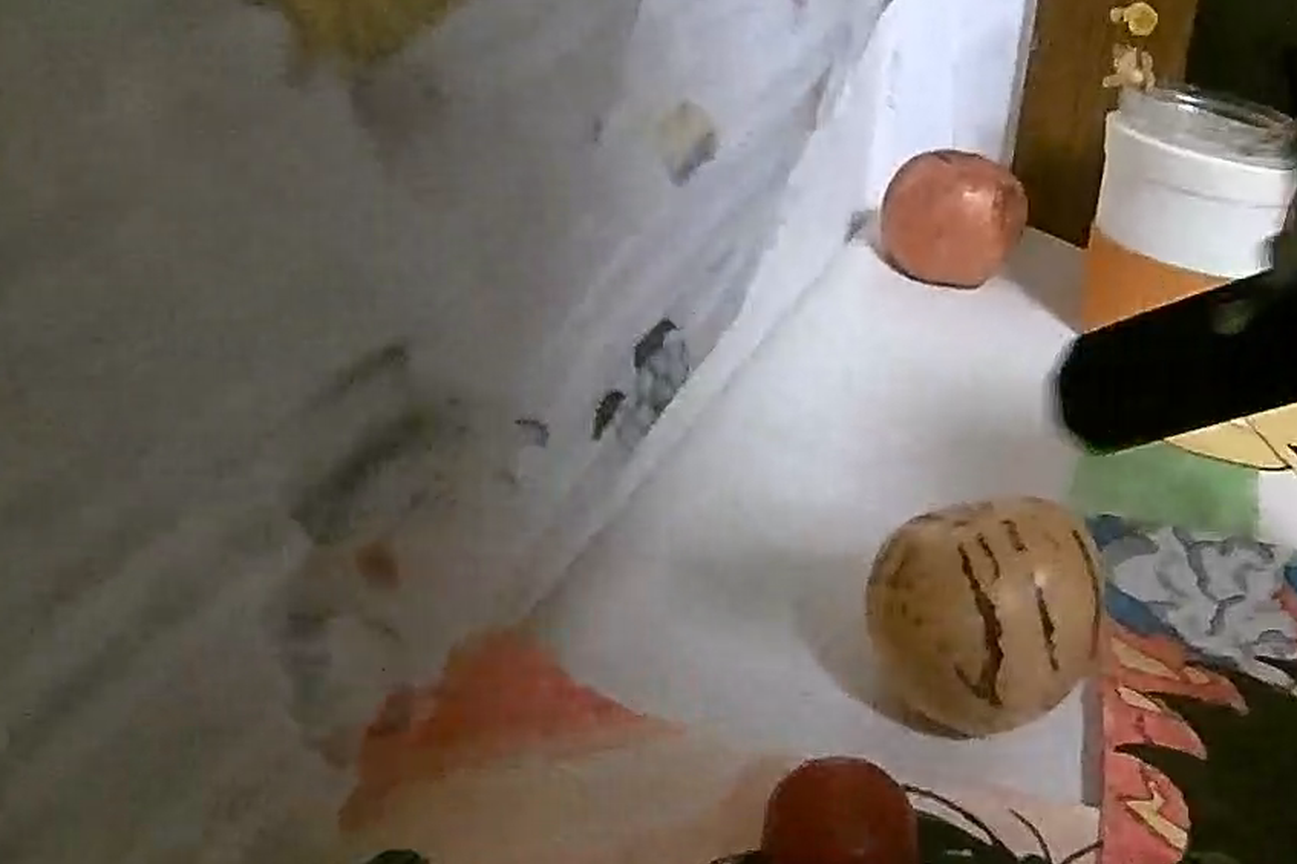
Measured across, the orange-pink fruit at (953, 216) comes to 2.5 inches.
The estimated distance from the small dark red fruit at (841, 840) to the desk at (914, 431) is 8.0 inches.
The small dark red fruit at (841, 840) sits 7.6 inches from the camera.
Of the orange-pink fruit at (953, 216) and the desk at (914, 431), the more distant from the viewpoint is the orange-pink fruit.
